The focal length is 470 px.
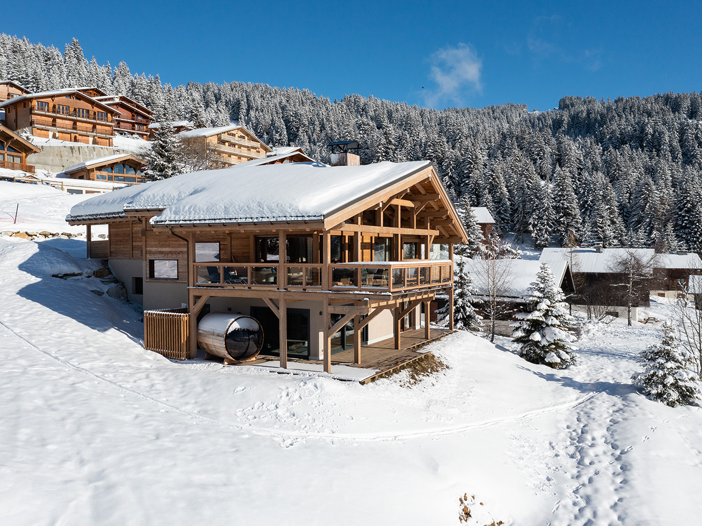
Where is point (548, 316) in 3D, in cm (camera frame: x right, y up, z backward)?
(912, -247, -2163)

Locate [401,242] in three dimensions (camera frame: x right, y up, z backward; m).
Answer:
(2.18, 0.88, -20.35)

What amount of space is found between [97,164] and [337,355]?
130ft

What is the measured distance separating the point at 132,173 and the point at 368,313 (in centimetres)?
4363

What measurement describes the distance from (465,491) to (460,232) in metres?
14.0

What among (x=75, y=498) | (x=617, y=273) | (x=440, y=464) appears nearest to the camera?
(x=75, y=498)

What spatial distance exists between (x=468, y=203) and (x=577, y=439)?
51154 millimetres

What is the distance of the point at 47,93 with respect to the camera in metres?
56.6

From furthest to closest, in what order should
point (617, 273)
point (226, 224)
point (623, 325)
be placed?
point (617, 273)
point (623, 325)
point (226, 224)

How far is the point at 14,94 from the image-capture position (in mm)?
74383

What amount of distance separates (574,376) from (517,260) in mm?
18327

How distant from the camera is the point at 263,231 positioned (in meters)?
16.2

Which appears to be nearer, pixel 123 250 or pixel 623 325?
pixel 123 250

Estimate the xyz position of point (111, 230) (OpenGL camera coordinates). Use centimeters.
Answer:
(-1138, 157, -2224)

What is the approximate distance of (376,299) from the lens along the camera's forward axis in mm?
14260

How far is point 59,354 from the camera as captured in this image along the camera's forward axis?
13.5 metres

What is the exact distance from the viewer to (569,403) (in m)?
16.1

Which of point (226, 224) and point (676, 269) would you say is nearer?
point (226, 224)

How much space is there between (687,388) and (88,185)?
152ft

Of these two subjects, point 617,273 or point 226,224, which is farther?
point 617,273

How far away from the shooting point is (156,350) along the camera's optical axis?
16.0 metres

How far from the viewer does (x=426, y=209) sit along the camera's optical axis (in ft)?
68.1

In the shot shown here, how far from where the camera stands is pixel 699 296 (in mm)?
28390
